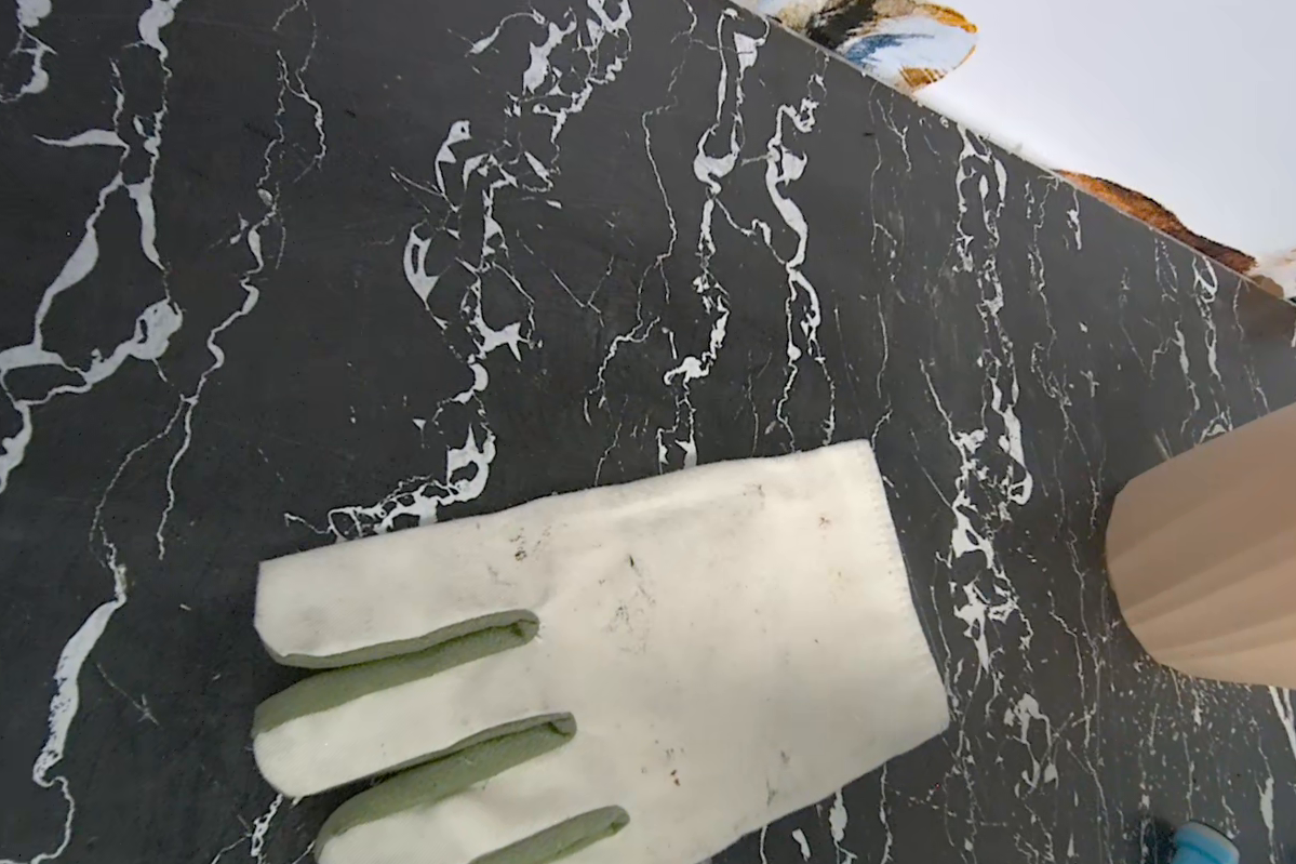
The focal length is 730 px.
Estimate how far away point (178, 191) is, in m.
0.24
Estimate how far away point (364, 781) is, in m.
0.23
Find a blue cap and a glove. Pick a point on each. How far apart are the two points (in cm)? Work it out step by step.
Blue cap: pixel (1203, 854), depth ≈ 35.7 cm
Glove: pixel (619, 669), depth ≈ 26.2 cm
Gap in the image plane ≈ 30.1 cm
Depth gap = 35.7 - 26.2 = 9.5 cm
Straight-line distance = sqrt(gap in the image plane^2 + depth gap^2) = sqrt(30.1^2 + 9.5^2) = 31.6 cm
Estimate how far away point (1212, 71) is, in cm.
42.6
